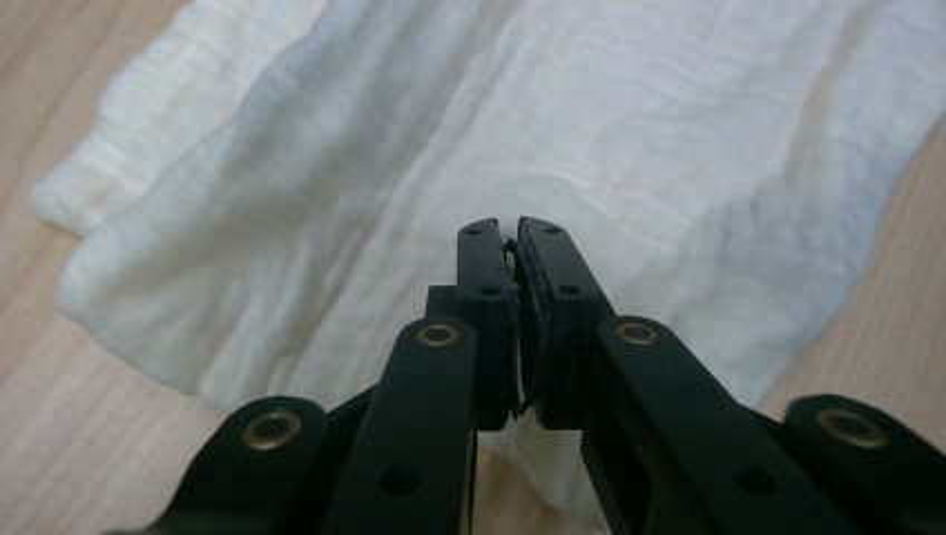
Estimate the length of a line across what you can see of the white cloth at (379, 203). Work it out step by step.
Physical span ≈ 21.0 cm
Endpoints: (36, 203), (884, 203)
Span in pixels = 884 - 36 = 848 px
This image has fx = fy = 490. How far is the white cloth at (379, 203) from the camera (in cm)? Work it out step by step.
Depth = focal length × physical span / span in pixels = 490 × 21.0 / 848 = 12.1 cm
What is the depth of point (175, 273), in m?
0.107
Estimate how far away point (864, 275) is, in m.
0.119
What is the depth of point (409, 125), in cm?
12.3
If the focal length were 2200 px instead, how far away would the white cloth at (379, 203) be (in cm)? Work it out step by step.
Depth = focal length × physical span / span in pixels = 2200 × 21.0 / 848 = 54.5 cm
